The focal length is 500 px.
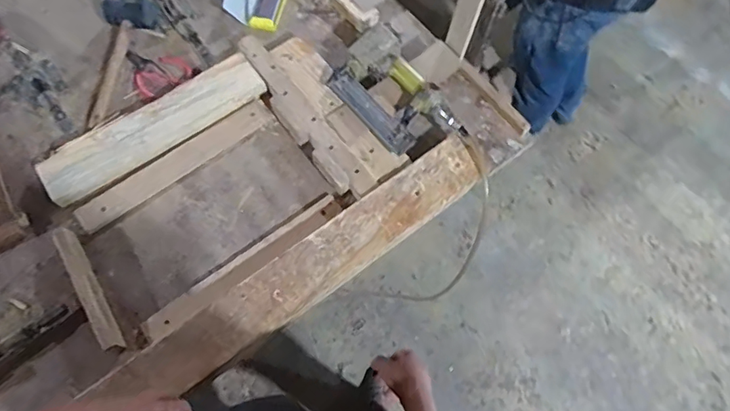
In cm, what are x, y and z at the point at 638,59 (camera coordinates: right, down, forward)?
(108.4, -57.9, 197.2)

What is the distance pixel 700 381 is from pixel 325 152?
1.313 metres

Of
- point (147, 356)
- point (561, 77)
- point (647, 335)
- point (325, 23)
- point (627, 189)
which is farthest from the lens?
point (627, 189)

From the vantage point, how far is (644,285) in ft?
5.063

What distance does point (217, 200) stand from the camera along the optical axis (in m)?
0.899

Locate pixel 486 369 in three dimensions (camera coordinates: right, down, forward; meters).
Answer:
(0.357, 0.483, 1.466)

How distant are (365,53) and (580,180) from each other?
105.6 cm

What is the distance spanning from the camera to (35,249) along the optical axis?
83.8cm

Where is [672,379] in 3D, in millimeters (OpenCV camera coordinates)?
(906, 514, 1466)

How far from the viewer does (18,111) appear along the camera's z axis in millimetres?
929

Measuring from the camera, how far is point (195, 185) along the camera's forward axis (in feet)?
2.966

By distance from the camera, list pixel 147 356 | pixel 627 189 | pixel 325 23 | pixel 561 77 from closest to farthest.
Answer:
pixel 147 356 → pixel 325 23 → pixel 561 77 → pixel 627 189

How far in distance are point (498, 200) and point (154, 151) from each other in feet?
3.643

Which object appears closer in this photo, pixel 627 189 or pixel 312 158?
pixel 312 158

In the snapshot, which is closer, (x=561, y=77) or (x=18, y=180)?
(x=18, y=180)

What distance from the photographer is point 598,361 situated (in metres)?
1.489

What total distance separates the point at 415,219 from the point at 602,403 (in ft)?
3.329

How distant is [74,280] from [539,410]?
1234 mm

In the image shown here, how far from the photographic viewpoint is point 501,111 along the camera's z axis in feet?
3.143

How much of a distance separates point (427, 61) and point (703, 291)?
1.224 meters

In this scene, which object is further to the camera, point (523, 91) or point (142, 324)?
point (523, 91)

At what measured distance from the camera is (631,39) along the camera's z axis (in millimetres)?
1953

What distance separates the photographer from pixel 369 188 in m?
0.877
